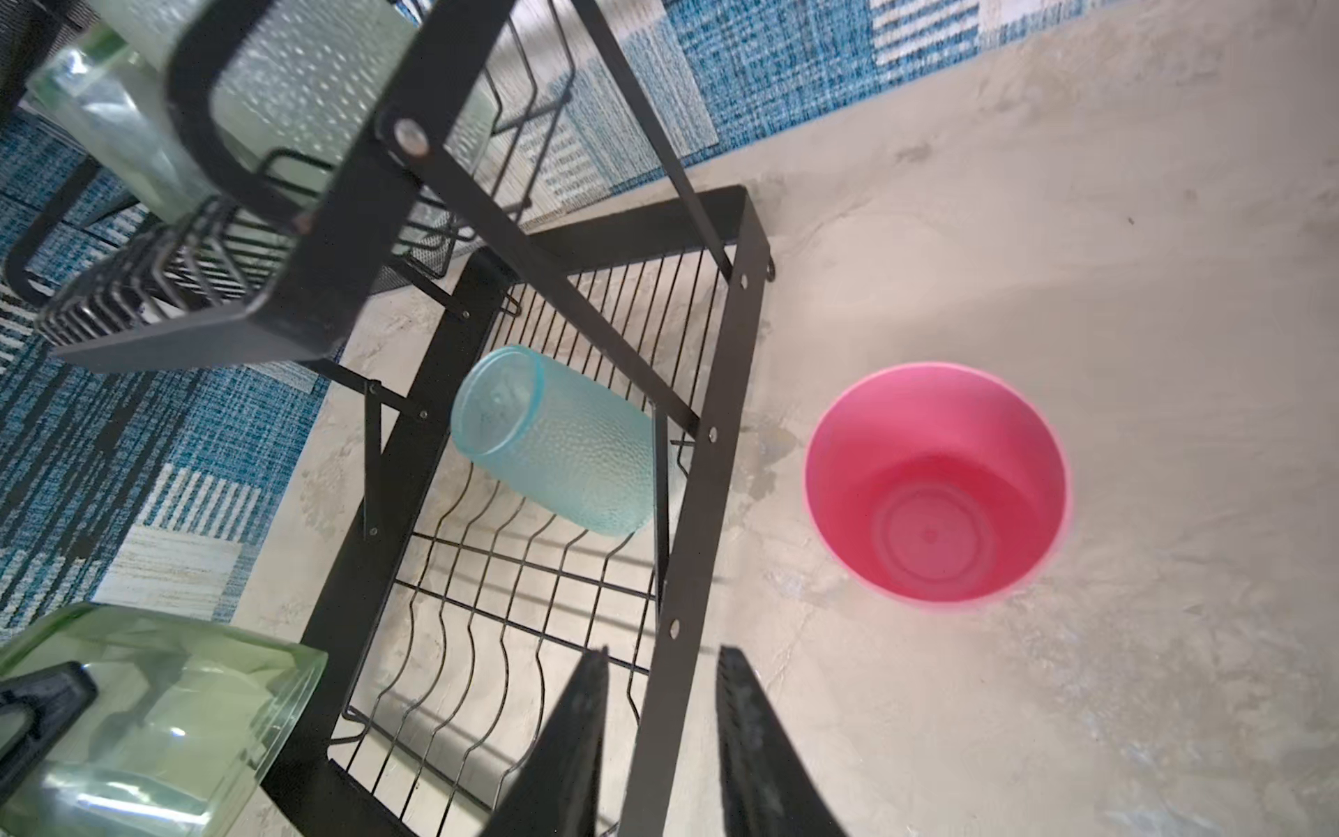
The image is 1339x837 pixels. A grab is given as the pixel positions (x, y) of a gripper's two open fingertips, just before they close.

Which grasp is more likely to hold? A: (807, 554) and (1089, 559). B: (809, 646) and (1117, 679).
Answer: A

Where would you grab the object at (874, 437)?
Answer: [[810, 542], [1084, 515]]

